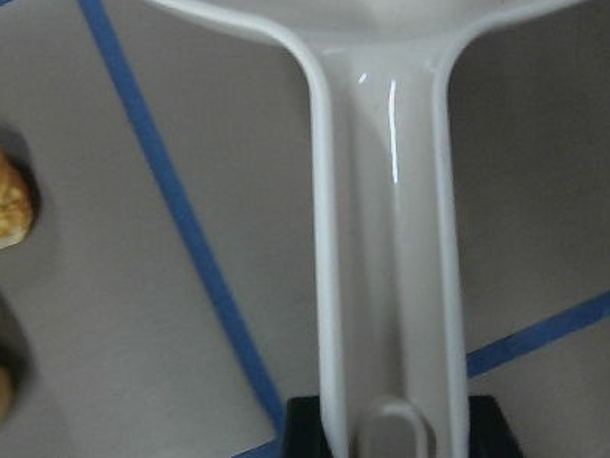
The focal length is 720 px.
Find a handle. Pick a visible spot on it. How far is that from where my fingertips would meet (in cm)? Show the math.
Where the fingertips would meet: at (390, 445), depth ≈ 16.0 cm
Handle: at (395, 393), depth ≈ 14.8 cm
Ahead = object depth − fingertip depth = 14.8 − 16.0 = -1.2 cm
Right of the fingertips ≈ 0.0 cm
Down from the fingertips ≈ -1.5 cm
Straight-line distance = √(ahead² + right² + down²) = √((-1.2)² + 0.0² + (-1.5)²) = 1.9 cm
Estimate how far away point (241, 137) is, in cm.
32.5
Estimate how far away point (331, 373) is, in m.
0.144
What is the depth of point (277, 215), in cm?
32.3
